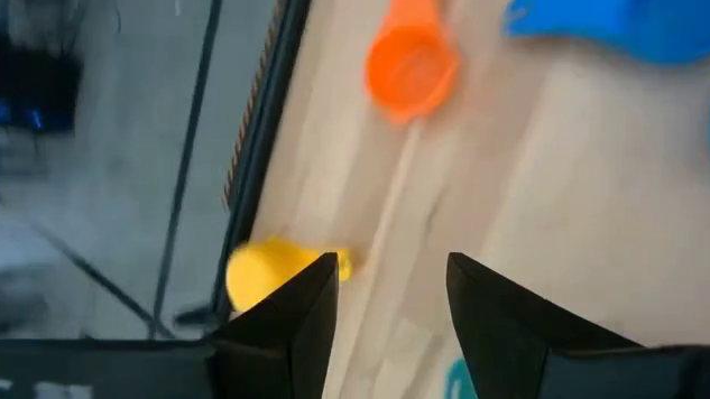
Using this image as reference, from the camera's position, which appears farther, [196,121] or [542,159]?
[196,121]

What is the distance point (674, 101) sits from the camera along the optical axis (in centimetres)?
23.4

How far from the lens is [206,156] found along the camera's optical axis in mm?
1698

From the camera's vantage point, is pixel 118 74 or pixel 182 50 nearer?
pixel 182 50

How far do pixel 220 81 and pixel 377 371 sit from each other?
5.261 feet

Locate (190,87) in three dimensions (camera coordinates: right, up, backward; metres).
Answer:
(-0.793, 0.537, -1.747)

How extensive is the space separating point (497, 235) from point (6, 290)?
3.94 m

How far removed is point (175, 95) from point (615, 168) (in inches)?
76.67

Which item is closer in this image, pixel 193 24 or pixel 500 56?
pixel 500 56

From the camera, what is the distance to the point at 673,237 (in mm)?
236

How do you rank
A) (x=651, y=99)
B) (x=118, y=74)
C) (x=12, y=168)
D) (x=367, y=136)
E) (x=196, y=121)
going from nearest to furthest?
(x=651, y=99), (x=367, y=136), (x=196, y=121), (x=118, y=74), (x=12, y=168)

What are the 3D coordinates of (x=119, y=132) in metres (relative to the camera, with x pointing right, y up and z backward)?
(-1.335, 0.378, -2.053)

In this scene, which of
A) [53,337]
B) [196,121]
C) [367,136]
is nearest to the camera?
[367,136]

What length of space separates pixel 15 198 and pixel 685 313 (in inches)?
148.70

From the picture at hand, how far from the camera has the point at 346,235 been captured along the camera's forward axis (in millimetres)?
356

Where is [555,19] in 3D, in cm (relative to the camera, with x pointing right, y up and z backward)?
(13.6, 12.2, -24.3)

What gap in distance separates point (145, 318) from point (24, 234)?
5.101ft

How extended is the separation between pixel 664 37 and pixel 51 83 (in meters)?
3.05

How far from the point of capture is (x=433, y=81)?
0.997ft

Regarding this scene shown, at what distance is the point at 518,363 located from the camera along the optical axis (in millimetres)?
66

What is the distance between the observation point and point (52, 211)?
8.145 ft

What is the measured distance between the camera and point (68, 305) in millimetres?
2395

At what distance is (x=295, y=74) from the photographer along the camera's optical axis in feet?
1.25
